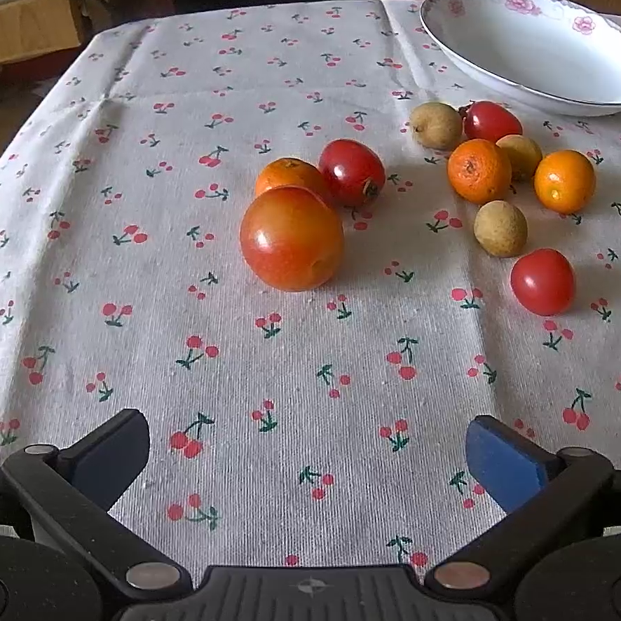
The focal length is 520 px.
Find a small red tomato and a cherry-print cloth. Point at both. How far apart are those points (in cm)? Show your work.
Small red tomato: at (352, 169), depth ≈ 24.3 cm
Cherry-print cloth: at (95, 287), depth ≈ 23.4 cm
Difference across the image ≈ 13.5 cm
Depth difference = 24.3 − 23.4 = 0.9 cm
Total distance = √(difference across the image² + depth difference²) = √(13.5² + 0.9²) = 13.5 cm
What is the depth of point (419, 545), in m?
0.165
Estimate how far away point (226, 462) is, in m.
0.186
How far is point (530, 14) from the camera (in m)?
0.366
